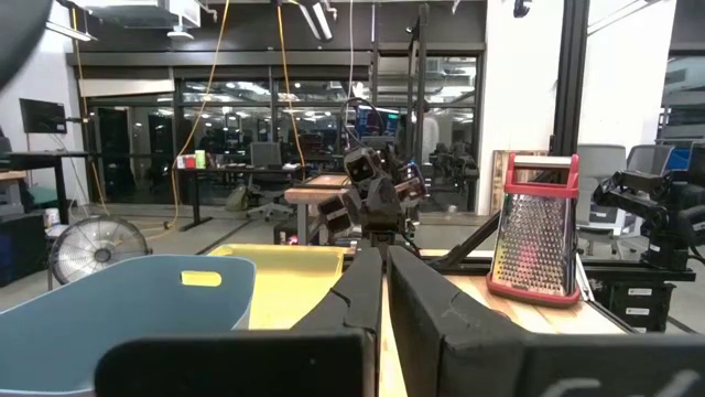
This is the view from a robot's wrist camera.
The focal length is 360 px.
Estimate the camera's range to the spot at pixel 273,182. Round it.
About 4.1 metres.

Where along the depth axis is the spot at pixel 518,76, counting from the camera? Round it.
About 4.1 metres.

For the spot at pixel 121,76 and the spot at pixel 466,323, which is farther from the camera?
The spot at pixel 121,76.

